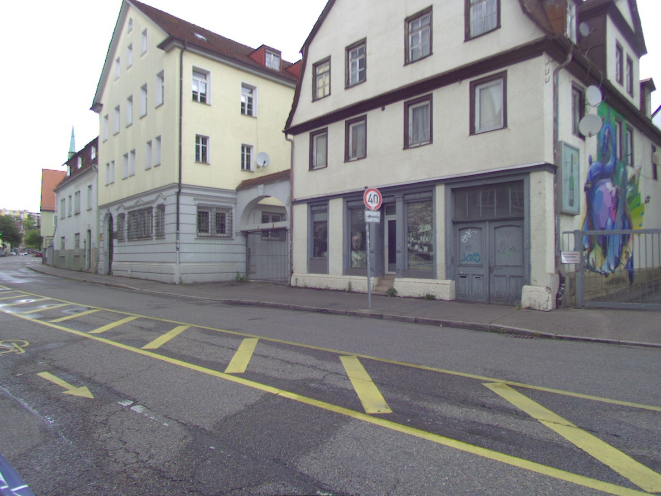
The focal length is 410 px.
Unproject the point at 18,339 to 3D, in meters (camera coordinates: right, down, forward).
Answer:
(-5.38, 1.54, 6.88)

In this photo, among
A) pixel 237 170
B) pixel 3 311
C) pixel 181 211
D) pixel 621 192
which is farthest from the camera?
pixel 237 170

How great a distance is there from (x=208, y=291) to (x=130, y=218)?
9.67 meters

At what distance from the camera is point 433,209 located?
1322 centimetres

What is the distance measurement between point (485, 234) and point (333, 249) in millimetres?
5834

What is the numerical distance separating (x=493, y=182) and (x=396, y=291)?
440 cm

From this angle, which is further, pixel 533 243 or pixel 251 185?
pixel 251 185

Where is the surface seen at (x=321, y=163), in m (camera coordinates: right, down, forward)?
(-0.39, -3.37, 16.84)

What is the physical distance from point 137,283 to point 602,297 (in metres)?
19.1

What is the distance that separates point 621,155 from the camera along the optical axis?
1576 centimetres

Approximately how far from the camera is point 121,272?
23.5m

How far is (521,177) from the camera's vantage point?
11131mm

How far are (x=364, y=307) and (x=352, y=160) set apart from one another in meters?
6.21

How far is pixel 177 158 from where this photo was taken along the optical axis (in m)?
18.7

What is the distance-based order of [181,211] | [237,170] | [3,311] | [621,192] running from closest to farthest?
[3,311]
[621,192]
[181,211]
[237,170]

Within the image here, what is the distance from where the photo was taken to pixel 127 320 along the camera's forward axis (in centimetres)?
896

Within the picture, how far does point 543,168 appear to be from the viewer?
35.2 ft

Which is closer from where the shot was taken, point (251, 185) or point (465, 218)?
point (465, 218)

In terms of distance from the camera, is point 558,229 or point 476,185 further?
point 476,185

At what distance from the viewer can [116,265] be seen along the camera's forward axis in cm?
2415

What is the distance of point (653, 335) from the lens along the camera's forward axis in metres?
7.89

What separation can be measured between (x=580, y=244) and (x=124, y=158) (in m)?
22.9

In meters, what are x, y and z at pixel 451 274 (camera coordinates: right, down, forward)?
(3.63, 0.76, 12.55)
